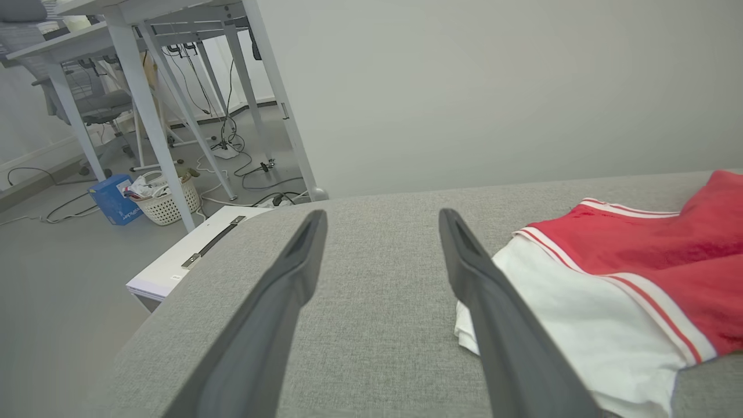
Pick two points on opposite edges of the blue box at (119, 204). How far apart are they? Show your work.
Physical size ~ 20.9 cm
Edges: (106, 179), (128, 222)
Size in the image = sqrt((128 - 106)**2 + (222 - 179)**2) = 48 px
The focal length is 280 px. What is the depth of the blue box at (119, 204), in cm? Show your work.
Depth = focal length * physical size / size in the image = 280 * 20.9 / 48 = 121.9 cm
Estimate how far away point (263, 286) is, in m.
0.072
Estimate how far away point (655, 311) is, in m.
0.163
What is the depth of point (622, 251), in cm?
21.1
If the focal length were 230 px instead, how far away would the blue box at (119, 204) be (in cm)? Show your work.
Depth = focal length * physical size / size in the image = 230 * 20.9 / 48 = 100.1 cm
